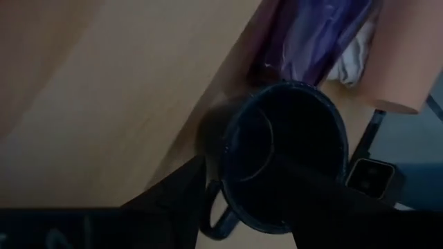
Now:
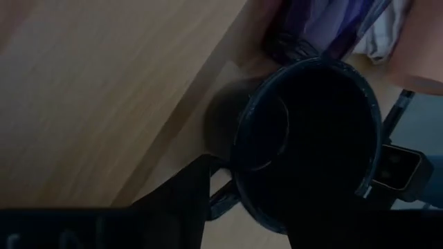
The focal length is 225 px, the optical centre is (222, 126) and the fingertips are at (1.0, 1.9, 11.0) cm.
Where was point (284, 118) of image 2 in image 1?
[268, 132]
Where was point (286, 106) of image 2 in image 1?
[269, 120]
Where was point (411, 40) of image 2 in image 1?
[374, 68]
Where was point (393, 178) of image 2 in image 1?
[371, 188]
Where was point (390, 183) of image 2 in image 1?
[369, 193]
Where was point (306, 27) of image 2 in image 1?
[285, 63]
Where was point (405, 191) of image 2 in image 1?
[383, 199]
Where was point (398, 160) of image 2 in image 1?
[375, 173]
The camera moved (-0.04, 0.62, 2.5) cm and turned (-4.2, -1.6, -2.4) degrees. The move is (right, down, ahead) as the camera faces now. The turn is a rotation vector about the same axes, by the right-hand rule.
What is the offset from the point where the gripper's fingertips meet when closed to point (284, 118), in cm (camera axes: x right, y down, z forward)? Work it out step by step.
Same point in image 1: (268, 132)
Lens distortion: small
Without the rotation = (268, 132) rotated by (4.2, 1.6, 2.4) degrees = (275, 118)
Disparity in x = 275 - 284 = -9 px, too small to triangulate
Estimated depth: about 16.7 cm
Right of the camera = (x - centre x) * depth / focal length = (284 - 222) * 16.7 / 225 = 4.6 cm
Down from the camera = (y - centre y) * depth / focal length = (118 - 126) * 16.7 / 225 = -0.6 cm
From the fingertips = (right, down, depth) - fingertips = (4.6, -0.6, 16.7) - (1.0, 1.9, 11.0) = (3.6, -2.5, 5.7) cm
Would the fingertips close on that exact spot? no
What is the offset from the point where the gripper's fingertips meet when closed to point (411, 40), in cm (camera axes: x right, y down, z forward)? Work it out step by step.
Same point in image 1: (374, 68)
Lens distortion: small
Without the rotation = (374, 68) rotated by (4.2, 1.6, 2.4) degrees = (389, 56)
Disparity in x = 389 - 411 = -22 px
Pixels from centre = 389 - 222 = 167 px
Depth = (focal length * move right - pixels from centre * move ahead) / disparity = (225 * (-0.04) - 167 * 2.5) / (-22) = (-9 - 417.5) / (-22) = -426.5 / (-22) = 19.4 cm
Right of the camera: about 16.5 cm
Down from the camera: about -7.5 cm
From the fingertips = (right, down, depth) - fingertips = (16.5, -7.5, 19.4) - (1.0, 1.9, 11.0) = (15.5, -9.4, 8.4) cm
Would the fingertips close on that exact spot? no
